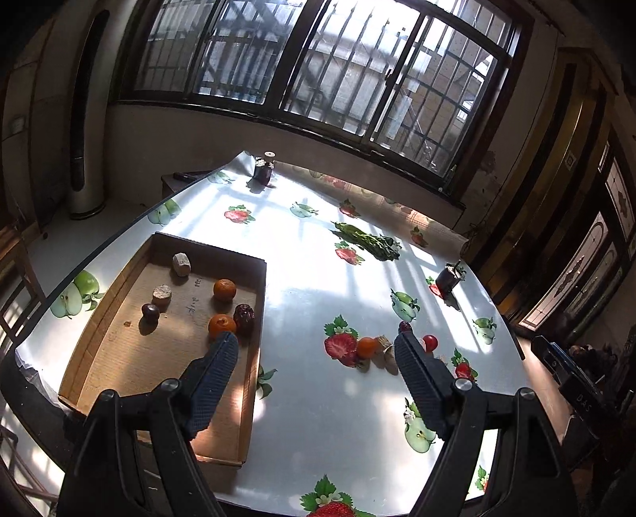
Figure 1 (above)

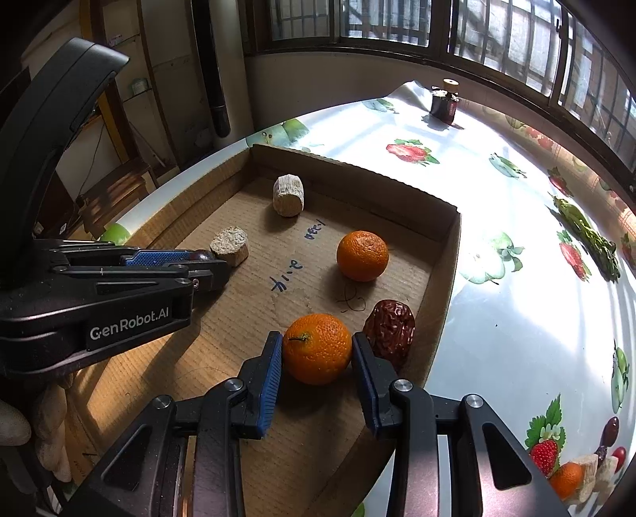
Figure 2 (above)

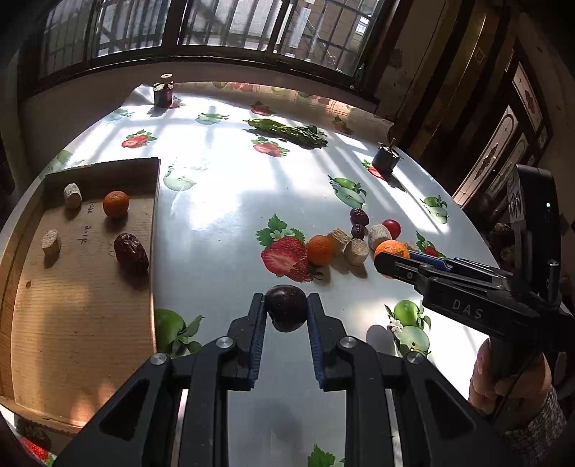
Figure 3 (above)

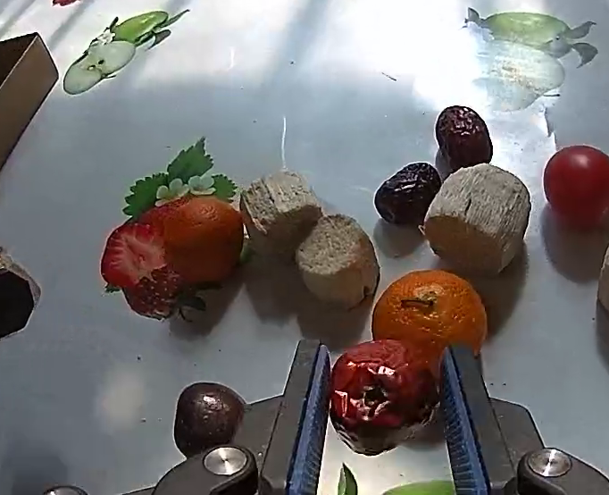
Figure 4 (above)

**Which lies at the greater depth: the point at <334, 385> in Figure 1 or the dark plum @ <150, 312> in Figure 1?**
The point at <334, 385> in Figure 1

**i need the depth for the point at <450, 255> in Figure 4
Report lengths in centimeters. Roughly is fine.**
Approximately 19 centimeters

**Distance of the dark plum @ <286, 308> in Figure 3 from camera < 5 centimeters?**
No

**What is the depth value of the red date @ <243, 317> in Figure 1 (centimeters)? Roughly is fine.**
Approximately 30 centimeters

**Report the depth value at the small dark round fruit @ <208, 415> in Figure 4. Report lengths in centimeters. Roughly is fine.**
Approximately 16 centimeters

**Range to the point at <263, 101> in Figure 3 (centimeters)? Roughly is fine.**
Approximately 58 centimeters

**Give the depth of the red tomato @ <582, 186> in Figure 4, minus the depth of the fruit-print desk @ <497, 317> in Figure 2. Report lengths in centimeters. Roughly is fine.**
3 centimeters

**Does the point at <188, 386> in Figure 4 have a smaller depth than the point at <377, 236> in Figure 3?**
Yes

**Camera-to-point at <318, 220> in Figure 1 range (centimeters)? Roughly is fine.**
Approximately 64 centimeters

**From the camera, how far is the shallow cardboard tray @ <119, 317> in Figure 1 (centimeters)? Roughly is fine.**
Approximately 24 centimeters

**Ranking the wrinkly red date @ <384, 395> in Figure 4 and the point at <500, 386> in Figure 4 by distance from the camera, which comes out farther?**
The point at <500, 386> in Figure 4

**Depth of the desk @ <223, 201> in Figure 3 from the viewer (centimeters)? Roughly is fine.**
Approximately 27 centimeters

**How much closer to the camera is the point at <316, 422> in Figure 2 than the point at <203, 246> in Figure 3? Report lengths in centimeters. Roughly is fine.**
11 centimeters

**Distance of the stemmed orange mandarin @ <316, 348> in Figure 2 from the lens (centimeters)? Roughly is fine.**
Approximately 11 centimeters

